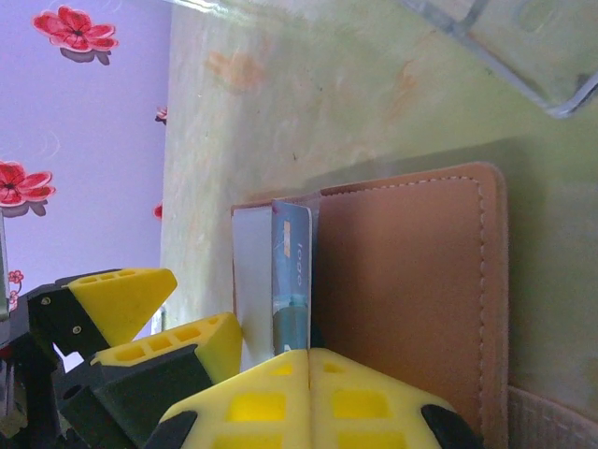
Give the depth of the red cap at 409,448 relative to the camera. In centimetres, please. no red cap in this image
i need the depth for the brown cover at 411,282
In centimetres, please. 8 cm
